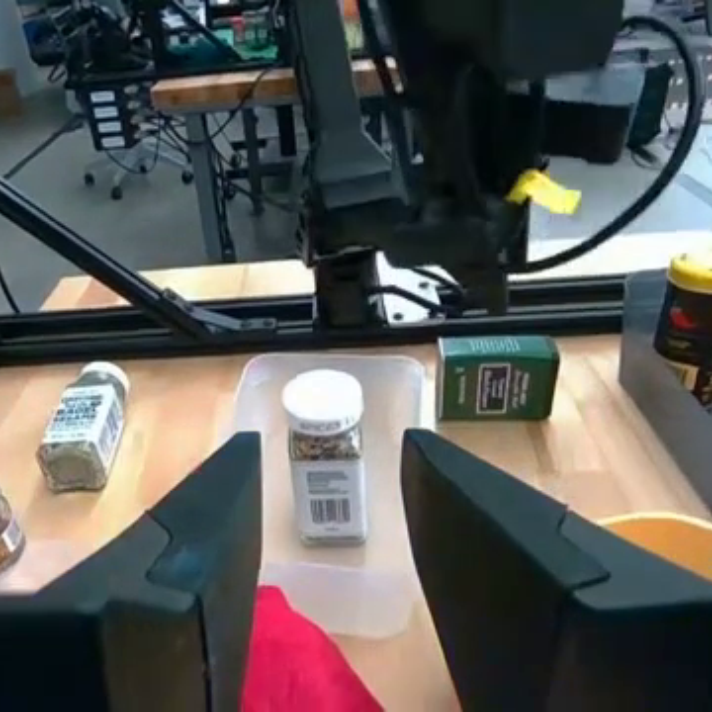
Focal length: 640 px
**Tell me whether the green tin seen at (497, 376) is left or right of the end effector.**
right

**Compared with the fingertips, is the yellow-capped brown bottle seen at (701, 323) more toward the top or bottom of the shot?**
top

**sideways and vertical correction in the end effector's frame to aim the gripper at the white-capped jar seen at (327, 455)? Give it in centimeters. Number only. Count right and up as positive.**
(2.5, -12.3)

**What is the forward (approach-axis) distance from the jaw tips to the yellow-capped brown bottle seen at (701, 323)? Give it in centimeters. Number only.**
31.0

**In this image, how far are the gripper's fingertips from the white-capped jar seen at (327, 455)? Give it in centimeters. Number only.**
25.4

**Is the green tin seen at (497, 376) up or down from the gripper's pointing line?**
down

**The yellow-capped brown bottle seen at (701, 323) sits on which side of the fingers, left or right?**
right

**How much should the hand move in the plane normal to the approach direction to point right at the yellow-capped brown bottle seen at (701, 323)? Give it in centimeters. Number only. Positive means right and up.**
(28.2, -7.4)

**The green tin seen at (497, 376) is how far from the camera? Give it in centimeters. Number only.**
46.6

